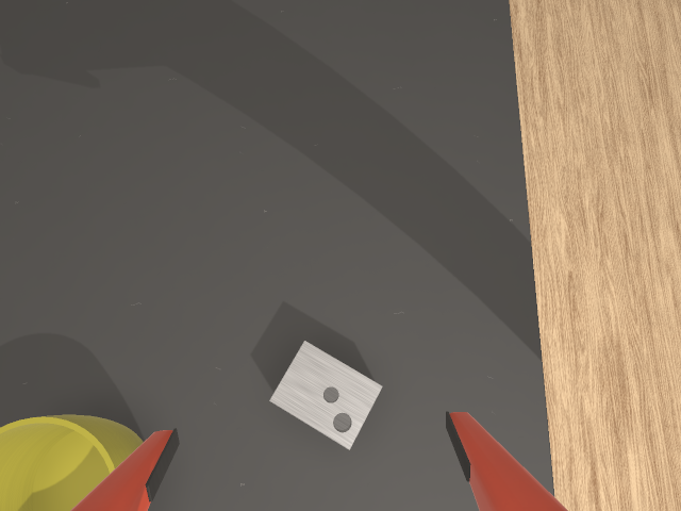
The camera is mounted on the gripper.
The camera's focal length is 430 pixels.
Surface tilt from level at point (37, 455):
77 degrees
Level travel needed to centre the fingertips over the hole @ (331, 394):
0.2 inches
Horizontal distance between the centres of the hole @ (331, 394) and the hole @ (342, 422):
1.0 inches
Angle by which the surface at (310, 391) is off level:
0 degrees
